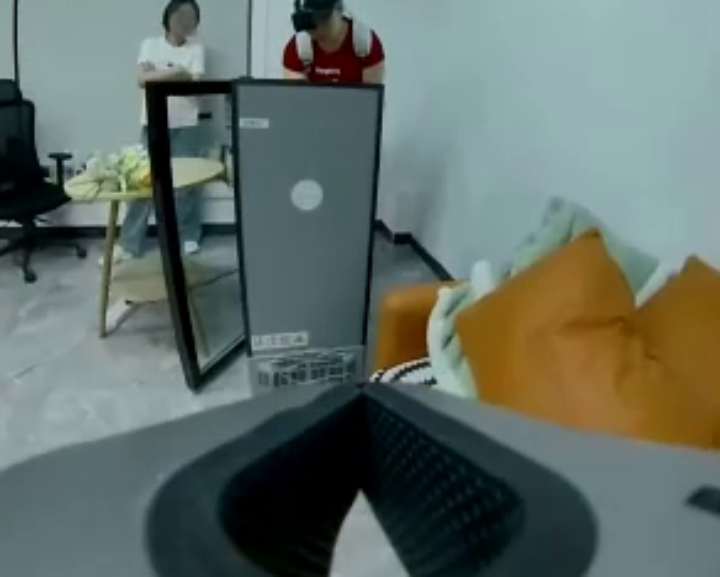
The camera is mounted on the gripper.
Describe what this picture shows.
A gripper in the foreground faces a grey upright cabinet with its glass-paned door open, with two people standing behind, a round table and black chair to the left, and orange cushions to the right.
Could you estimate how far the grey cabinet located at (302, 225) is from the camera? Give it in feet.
About 2.9 ft.
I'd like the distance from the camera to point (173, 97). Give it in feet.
It's roughly 2.6 ft from the lens.
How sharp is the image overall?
The image is rather soft and low in detail, with blurry edges on things in the background.
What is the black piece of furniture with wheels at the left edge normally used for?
It is normally used for sitting on, typically at a desk.
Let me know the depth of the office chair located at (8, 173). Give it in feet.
It's about 5.0 ft away.
